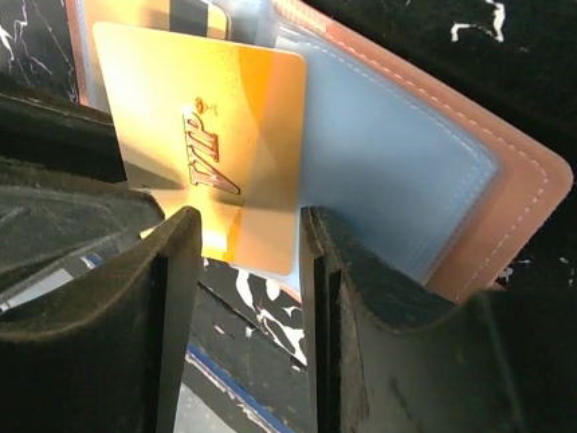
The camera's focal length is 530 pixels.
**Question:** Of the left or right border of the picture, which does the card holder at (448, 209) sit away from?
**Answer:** Left

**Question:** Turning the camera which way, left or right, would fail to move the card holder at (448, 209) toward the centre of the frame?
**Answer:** Left

